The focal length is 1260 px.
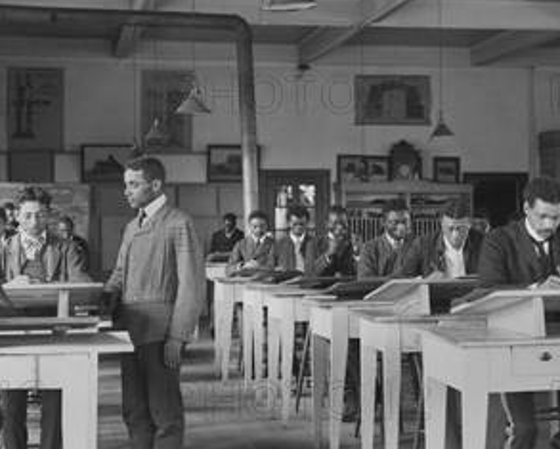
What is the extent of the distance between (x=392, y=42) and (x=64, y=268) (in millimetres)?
11830

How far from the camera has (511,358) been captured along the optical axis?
449cm

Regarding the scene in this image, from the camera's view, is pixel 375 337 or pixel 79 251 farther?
pixel 79 251

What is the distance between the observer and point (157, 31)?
58.9 feet

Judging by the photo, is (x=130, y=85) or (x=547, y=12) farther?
(x=130, y=85)

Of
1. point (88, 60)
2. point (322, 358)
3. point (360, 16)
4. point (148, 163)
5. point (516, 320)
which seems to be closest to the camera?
point (516, 320)

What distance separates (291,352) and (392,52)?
39.4ft

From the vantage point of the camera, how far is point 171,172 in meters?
19.1

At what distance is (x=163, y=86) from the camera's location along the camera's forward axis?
19122 mm

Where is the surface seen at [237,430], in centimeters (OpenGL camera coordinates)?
(-27, -136, -831)

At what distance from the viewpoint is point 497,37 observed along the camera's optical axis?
60.7 feet

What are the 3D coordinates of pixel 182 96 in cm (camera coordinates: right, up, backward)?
(-147, 194, -1918)

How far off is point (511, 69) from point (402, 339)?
14799 millimetres

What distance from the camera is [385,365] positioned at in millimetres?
6032

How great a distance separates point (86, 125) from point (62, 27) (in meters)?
1.65

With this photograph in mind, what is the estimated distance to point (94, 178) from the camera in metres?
18.8

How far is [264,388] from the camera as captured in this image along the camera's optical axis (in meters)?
9.78

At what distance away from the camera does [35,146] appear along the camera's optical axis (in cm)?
1872

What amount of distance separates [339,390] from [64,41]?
12869 millimetres

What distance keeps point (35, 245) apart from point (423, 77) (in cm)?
1239

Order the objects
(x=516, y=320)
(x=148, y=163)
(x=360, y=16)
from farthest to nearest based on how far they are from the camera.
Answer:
(x=360, y=16) > (x=148, y=163) > (x=516, y=320)

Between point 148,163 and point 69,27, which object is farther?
point 69,27

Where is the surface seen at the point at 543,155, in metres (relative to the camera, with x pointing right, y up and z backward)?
(4.18, 1.09, -19.77)
